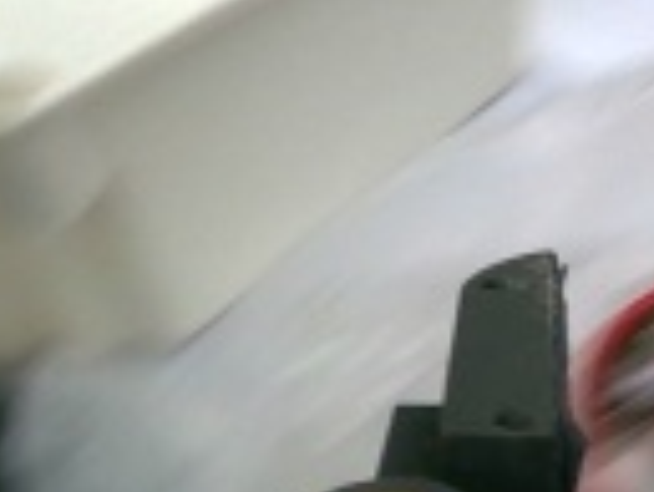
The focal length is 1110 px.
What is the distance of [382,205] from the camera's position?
301 millimetres

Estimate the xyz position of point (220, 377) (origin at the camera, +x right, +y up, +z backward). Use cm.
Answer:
(-2.3, -3.0, -26.0)

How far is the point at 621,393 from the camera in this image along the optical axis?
143 millimetres

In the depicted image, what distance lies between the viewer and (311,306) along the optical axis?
0.274 m

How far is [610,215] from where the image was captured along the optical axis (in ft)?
0.934

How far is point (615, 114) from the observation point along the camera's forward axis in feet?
1.053

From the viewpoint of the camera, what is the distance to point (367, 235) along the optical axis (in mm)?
292

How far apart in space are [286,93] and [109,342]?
6.7cm

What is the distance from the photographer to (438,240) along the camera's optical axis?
28.6 centimetres

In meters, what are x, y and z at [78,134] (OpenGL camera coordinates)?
(-0.043, 0.020, -0.217)

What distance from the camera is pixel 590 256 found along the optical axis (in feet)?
0.895

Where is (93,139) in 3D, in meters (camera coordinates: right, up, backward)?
(-0.041, 0.019, -0.221)

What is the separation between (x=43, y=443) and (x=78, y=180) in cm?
5.3

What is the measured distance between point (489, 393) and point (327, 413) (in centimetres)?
16.6

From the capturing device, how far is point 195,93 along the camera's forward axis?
23.6cm
